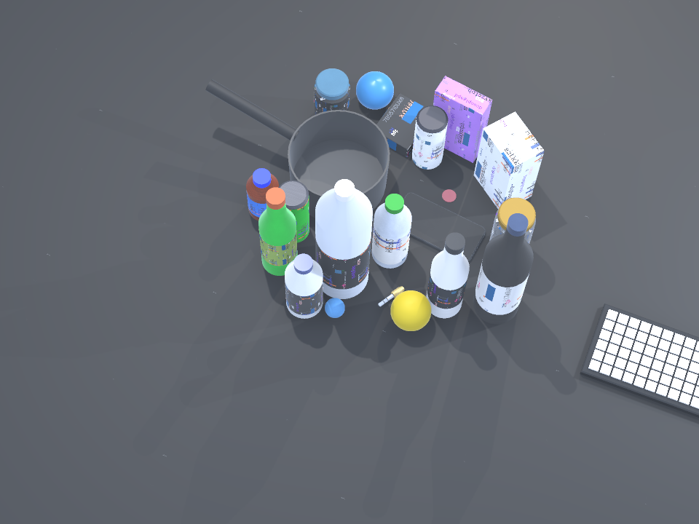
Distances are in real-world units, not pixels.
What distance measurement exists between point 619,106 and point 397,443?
74.5 centimetres

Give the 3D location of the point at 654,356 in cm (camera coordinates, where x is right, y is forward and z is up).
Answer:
(49.6, 232.2, -15.4)

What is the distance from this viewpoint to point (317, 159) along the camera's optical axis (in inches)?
97.54

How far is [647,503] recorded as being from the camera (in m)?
2.23

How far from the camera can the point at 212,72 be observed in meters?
2.55

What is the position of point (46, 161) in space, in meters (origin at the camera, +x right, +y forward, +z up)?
(-0.523, 2.471, 0.174)

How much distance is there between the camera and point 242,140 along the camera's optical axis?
2.50 meters

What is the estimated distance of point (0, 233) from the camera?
241.1 cm

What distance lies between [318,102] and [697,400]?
2.619ft

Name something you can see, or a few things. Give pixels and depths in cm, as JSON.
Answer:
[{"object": "phone", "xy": [440, 224], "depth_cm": 242.3}, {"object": "jar", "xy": [331, 91], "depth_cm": 240.5}]

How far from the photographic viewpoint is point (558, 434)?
89.70 inches

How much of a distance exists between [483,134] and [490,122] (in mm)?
185

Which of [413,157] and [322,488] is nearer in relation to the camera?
[322,488]

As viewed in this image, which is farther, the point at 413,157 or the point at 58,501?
the point at 413,157

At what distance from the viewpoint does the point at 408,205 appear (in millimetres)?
2437

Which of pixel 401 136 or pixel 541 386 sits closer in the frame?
pixel 541 386

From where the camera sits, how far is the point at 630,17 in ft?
8.59

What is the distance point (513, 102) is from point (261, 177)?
1.641 feet
